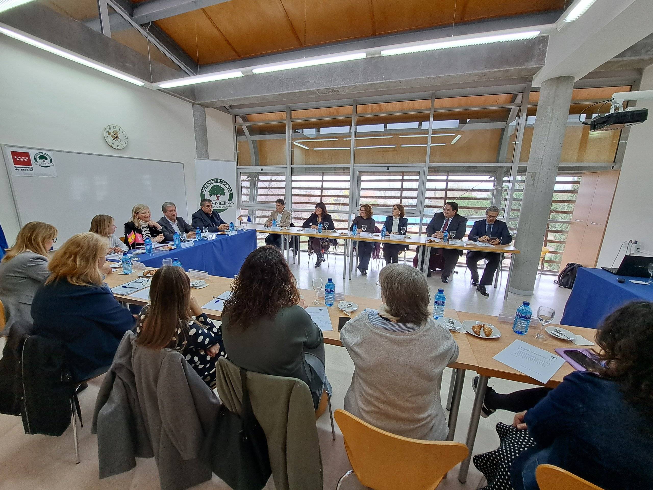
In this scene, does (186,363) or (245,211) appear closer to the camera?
(186,363)

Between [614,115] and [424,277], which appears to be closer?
[424,277]

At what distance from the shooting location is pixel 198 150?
5.67 metres

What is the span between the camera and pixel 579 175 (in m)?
4.86

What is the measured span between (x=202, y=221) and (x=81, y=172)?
1.75m

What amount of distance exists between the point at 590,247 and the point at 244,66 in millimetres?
7192

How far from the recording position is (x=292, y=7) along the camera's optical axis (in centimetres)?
384

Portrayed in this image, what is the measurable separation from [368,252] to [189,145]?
4411mm

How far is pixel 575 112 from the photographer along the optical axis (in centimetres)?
459

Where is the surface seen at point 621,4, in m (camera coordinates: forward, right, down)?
(2.27, 2.61, -2.13)

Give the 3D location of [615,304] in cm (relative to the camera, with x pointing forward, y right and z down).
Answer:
(213, 241, 50)

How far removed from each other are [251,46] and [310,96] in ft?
4.28

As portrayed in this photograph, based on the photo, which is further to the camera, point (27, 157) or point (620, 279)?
point (27, 157)

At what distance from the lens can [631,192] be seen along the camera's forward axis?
386cm

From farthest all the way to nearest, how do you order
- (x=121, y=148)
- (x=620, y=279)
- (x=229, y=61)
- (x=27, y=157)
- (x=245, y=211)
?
(x=245, y=211), (x=229, y=61), (x=121, y=148), (x=27, y=157), (x=620, y=279)

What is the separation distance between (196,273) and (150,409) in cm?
138

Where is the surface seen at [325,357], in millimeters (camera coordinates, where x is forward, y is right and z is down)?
(2107, -12, 929)

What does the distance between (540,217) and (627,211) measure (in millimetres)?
1435

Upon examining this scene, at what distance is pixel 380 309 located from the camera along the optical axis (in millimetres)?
1124

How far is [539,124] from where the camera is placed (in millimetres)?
3641

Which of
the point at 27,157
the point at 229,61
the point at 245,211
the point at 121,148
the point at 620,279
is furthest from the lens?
the point at 245,211

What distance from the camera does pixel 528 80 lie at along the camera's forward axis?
14.7 ft

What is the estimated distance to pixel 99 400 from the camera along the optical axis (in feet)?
3.89
